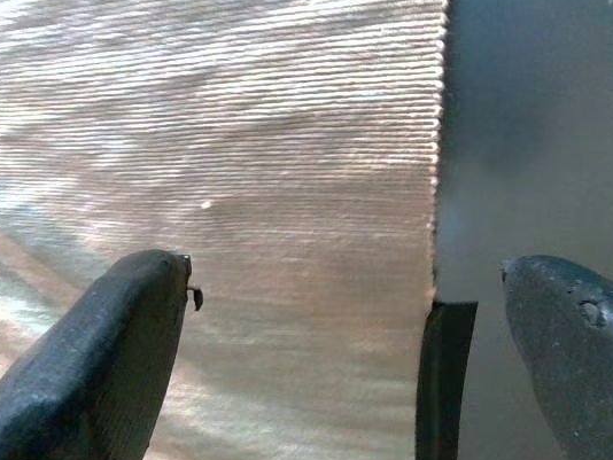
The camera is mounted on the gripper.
> How far off is point x=274, y=156 from whoever took this picture (cm)? Answer in JSON.
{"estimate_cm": 13.1}
> depth check: point x=292, y=349 vs point x=509, y=114, which is farther
Answer in JSON.
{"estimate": "point x=292, y=349"}
> Would point x=38, y=108 be farther from the viewpoint than point x=284, y=102? Answer in JSON.
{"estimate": true}
> What's the range from the camera to point x=392, y=423 (cm)? Answer in JSON.
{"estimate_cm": 19.2}
> how far is point x=392, y=423 from point x=292, y=349 in real life
In cm, please. Answer in JSON.
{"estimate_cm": 5.5}
> Estimate the distance from the camera to point x=382, y=357. In cm, please. Answer in JSON.
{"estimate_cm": 17.2}
